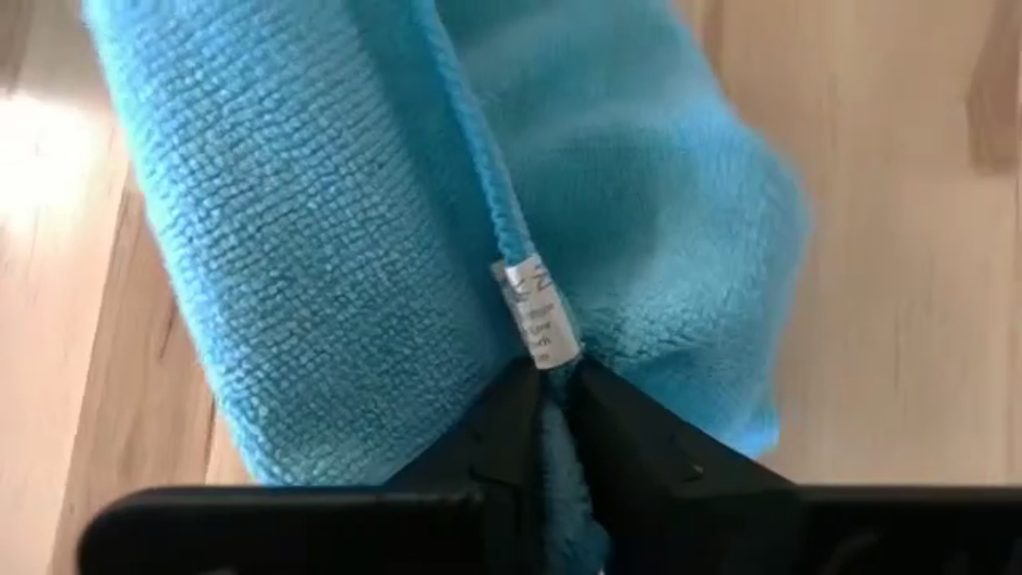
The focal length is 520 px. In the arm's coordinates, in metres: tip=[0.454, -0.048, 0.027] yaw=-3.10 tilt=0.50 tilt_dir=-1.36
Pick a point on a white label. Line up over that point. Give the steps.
White label: at (542, 312)
Going straight down, the gripper lands at: (562, 377)
Error right in the picture ≈ -0.003 m
Error up in the picture ≈ 0.013 m
Picture right, in the arm's axes = (cos(yaw), sin(yaw)) = (cos(-3.10), sin(-3.10)) = (-0.999, -0.042)
Picture up, in the arm's axes = (-sin(yaw), cos(yaw)) = (0.042, -0.999)
Move = error right · picture right + error up · picture up = -0.003 · (-0.999, -0.042) + 0.013 · (0.042, -0.999) = (0.004, -0.013) m
Goal = tip + move = (0.454, -0.048) + (0.004, -0.013) = (0.458, -0.061) m
Length of the move = √(0.004² + (-0.013)²) = 0.014 m
Lined up before the move (within 0.02 m)? 0.014 < 0.02, so yes
